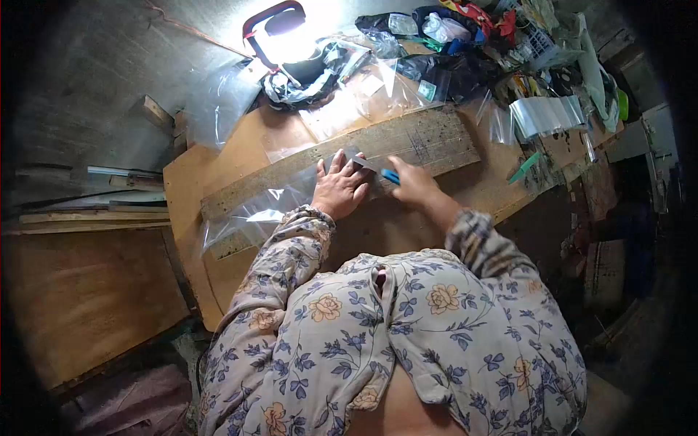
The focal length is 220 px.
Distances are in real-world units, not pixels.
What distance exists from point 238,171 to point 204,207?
0.130 metres

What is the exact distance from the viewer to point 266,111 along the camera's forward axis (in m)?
0.526

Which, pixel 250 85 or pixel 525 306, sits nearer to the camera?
pixel 525 306

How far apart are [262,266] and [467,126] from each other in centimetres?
58.3

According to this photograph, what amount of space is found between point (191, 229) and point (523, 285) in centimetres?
72.3

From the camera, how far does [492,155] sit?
47.7 centimetres

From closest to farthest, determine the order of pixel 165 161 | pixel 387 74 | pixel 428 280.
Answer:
pixel 428 280 → pixel 387 74 → pixel 165 161

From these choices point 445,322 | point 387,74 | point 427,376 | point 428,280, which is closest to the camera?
point 427,376

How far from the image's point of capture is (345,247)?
51.7 centimetres

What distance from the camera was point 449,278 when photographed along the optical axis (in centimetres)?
21.8

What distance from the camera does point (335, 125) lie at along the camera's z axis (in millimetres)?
509

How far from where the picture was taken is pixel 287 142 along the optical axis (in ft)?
1.718

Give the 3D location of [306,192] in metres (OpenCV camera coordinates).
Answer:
(-0.076, -0.054, 0.467)

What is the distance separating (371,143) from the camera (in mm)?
475

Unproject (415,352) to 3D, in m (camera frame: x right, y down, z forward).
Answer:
(0.065, 0.120, 0.165)

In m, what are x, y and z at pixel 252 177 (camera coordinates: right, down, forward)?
(-0.211, -0.094, 0.491)

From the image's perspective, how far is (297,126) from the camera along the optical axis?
527 millimetres

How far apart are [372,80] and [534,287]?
57.9 centimetres

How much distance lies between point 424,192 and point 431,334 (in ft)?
0.848

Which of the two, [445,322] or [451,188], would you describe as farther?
[451,188]

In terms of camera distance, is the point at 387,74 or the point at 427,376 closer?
the point at 427,376

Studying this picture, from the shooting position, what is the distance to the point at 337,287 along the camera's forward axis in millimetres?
240

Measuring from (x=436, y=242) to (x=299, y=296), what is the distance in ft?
1.097
